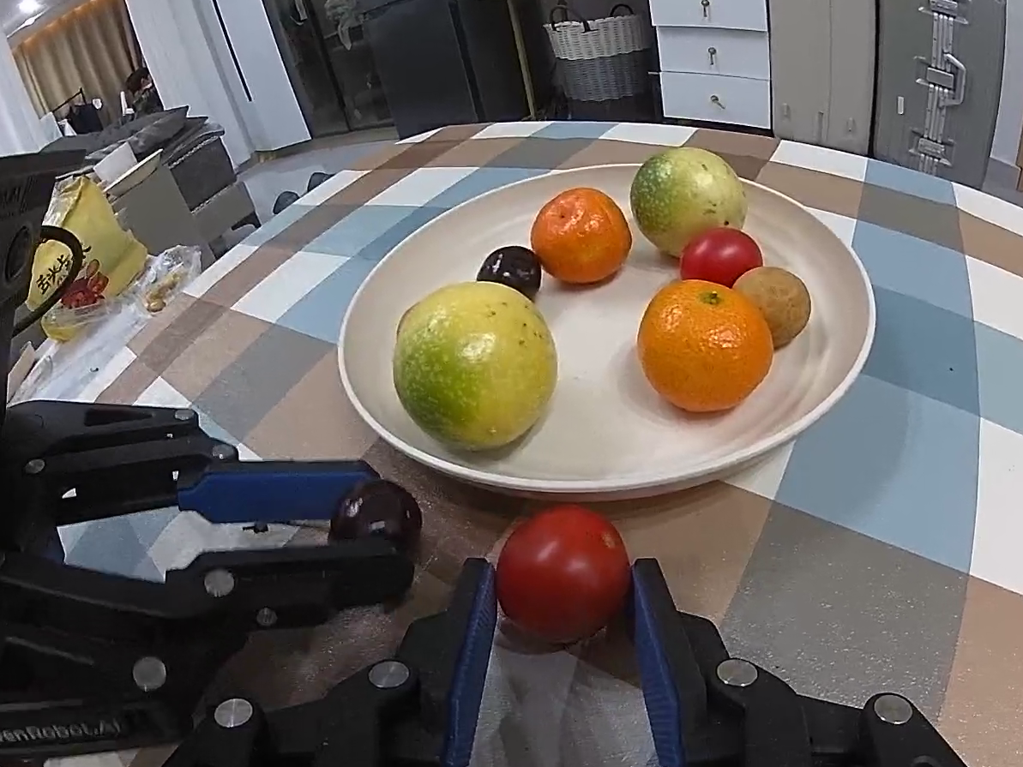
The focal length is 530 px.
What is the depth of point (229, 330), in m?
0.27
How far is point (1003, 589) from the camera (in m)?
0.11
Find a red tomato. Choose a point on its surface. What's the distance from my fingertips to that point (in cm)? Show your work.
Where the fingertips would meet: at (565, 593), depth ≈ 12.9 cm
Red tomato: at (562, 570), depth ≈ 11.9 cm
Forward = object depth - fingertip depth = 11.9 - 12.9 = -1.0 cm
Right of the fingertips ≈ -0.1 cm
Down from the fingertips ≈ -0.8 cm
Straight-line distance = √(forward² + right² + down²) = √((-1.0)² + (-0.1)² + (-0.8)²) = 1.3 cm
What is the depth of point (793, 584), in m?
0.12
